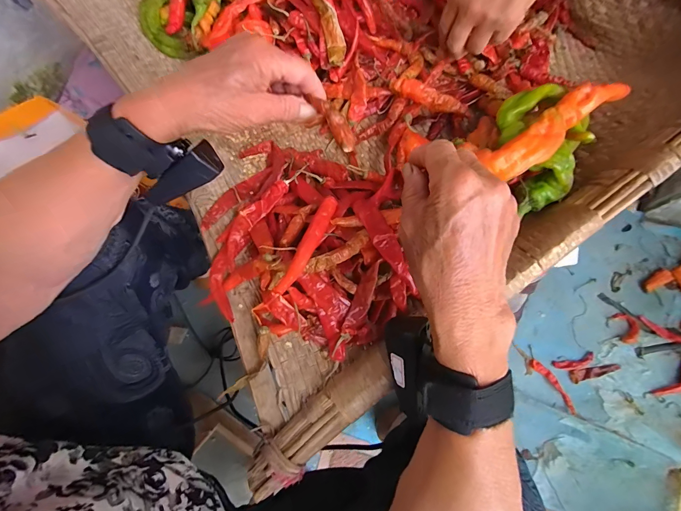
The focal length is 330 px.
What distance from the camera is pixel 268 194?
33.9 cm

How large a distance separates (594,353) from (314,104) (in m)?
0.79

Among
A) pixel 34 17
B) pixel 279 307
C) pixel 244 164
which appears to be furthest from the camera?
pixel 34 17

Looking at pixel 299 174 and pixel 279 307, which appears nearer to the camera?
pixel 279 307

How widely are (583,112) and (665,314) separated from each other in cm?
71.5

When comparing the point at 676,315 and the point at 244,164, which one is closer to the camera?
the point at 244,164

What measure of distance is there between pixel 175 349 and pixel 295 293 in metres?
0.56

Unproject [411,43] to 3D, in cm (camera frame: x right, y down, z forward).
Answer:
(8.6, -25.6, 39.9)

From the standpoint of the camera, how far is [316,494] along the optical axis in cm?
34.6

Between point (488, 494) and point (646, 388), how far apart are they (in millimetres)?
781

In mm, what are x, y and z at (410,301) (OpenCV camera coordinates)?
(67, 45, 317)

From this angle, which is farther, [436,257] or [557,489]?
[557,489]

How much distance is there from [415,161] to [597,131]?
26.8 cm

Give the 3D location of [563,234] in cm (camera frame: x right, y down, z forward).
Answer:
(18.8, -1.7, 27.8)

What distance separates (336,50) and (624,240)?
794 mm

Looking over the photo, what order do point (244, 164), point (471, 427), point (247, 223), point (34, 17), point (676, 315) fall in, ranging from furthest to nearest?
point (676, 315)
point (34, 17)
point (244, 164)
point (247, 223)
point (471, 427)

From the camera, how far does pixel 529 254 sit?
28.1cm

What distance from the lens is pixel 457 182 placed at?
0.629 ft

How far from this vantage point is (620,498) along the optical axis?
657mm

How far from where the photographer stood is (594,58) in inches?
17.07

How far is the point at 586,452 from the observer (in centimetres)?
67.9

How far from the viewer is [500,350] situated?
7.96 inches

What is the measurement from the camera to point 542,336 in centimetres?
71.6
